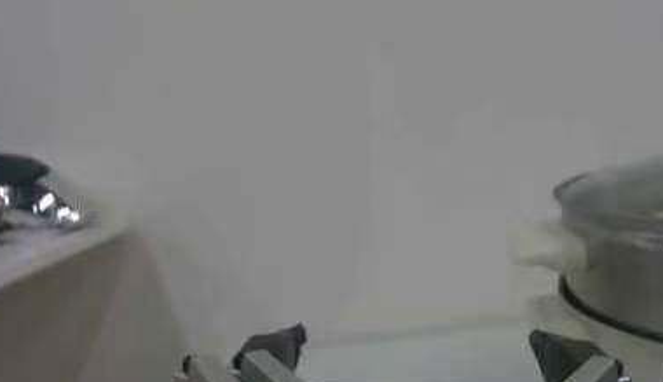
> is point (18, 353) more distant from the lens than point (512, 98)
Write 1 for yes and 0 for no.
1
